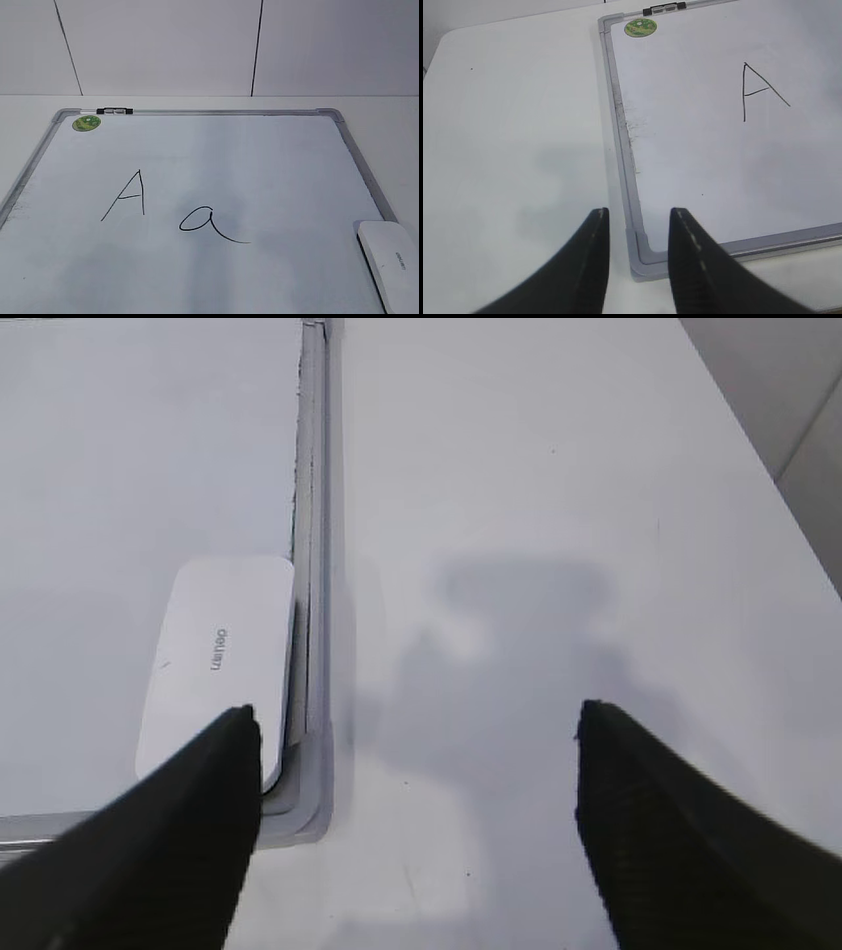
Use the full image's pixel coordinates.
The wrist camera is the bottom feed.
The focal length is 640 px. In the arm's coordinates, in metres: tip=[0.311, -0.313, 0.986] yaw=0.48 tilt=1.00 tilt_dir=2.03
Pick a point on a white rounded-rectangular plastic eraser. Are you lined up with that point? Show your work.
White rounded-rectangular plastic eraser: at (218, 666)
Going straight down, the gripper lands at: (396, 905)
Error right in the image ~ -0.082 m
Error up in the image ~ 0.092 m
Image right, in the arm's axes = (cos(yaw), sin(yaw)) = (cos(0.48), sin(0.48)) = (0.887, 0.462)
Image up, in the arm's axes = (-sin(yaw), cos(yaw)) = (-0.462, 0.887)
Move = error right * image right + error up * image up = -0.082 * (0.887, 0.462) + 0.092 * (-0.462, 0.887) = (-0.115, 0.044) m
Target = tip + move = (0.311, -0.313) + (-0.115, 0.044) = (0.196, -0.269) m
Length of the move = sqrt((-0.115)**2 + 0.044**2) = 0.123 m
Lined up (within 0.02 m)? 0.123 >= 0.02, so no
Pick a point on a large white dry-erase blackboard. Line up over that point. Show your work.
Large white dry-erase blackboard: at (130, 478)
Going straight down, the gripper lands at: (396, 905)
Error right in the image ~ -0.172 m
Error up in the image ~ 0.258 m
Image right, in the arm's axes = (cos(yaw), sin(yaw)) = (cos(0.48), sin(0.48)) = (0.887, 0.462)
Image up, in the arm's axes = (-sin(yaw), cos(yaw)) = (-0.462, 0.887)
Move = error right * image right + error up * image up = -0.172 * (0.887, 0.462) + 0.258 * (-0.462, 0.887) = (-0.272, 0.149) m
Target = tip + move = (0.311, -0.313) + (-0.272, 0.149) = (0.039, -0.164) m
Length of the move = sqrt((-0.272)**2 + 0.149**2) = 0.310 m
Lined up to begin with (within 0.02 m)? 0.310 >= 0.02, so no
